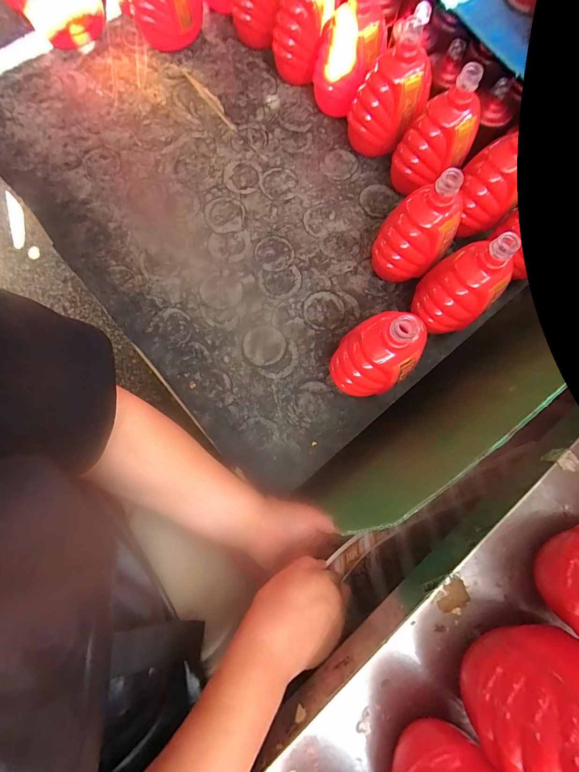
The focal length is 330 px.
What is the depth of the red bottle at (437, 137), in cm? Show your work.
Edges: (483, 68), (392, 186)
Real size ~ 21.9 cm
Apparent size = sqrt((483 - 392)**2 + (186 - 68)**2) = 149 px
Depth = focal length * real size / apparent size = 330 * 21.9 / 149 = 48.5 cm
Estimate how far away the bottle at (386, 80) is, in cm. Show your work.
Edges: (430, 8), (347, 135)
Real size ~ 23.1 cm
Apparent size = sqrt((430 - 347)**2 + (135 - 8)**2) = 152 px
Depth = focal length * real size / apparent size = 330 * 23.1 / 152 = 50.2 cm
